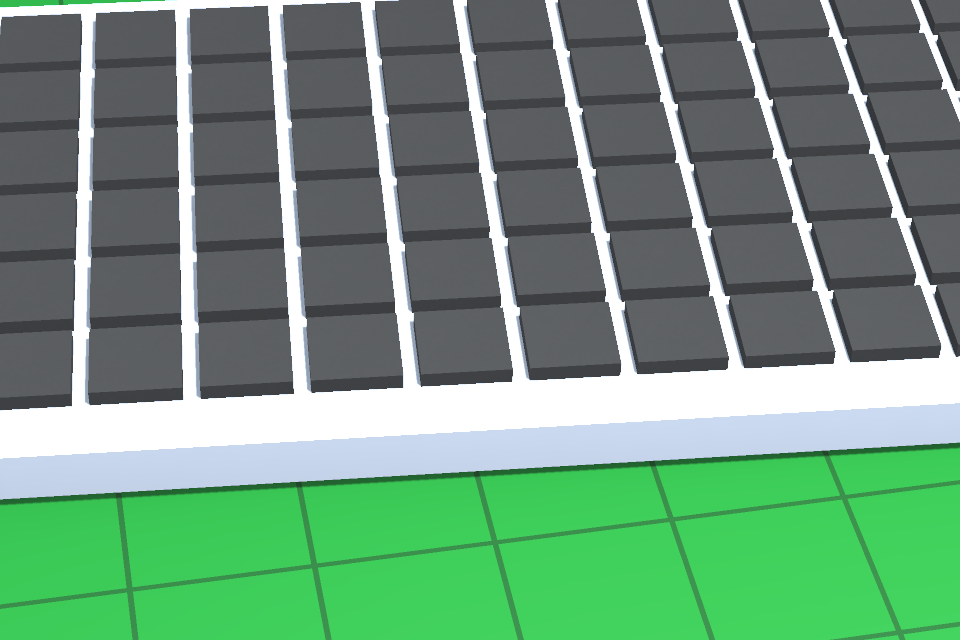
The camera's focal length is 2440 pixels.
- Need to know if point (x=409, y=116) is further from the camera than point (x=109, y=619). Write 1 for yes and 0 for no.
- 1
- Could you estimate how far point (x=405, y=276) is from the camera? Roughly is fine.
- approximately 44 cm
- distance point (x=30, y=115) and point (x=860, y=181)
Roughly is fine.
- approximately 16 cm
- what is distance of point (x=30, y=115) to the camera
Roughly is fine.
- approximately 47 cm
